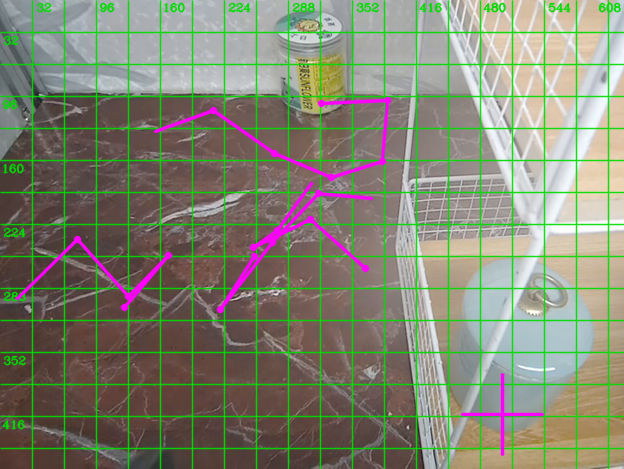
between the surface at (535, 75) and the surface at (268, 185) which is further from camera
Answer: the surface at (268, 185)
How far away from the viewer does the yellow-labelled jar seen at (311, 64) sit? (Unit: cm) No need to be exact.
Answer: 51 centimeters
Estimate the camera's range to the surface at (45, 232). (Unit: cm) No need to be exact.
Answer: 47 centimeters
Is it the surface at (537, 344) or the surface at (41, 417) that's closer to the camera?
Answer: the surface at (537, 344)
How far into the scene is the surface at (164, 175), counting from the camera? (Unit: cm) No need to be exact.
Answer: 51 centimeters
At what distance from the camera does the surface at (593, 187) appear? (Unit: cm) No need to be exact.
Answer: 12 centimeters
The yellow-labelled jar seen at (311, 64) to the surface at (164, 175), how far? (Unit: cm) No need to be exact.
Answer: 19 centimeters
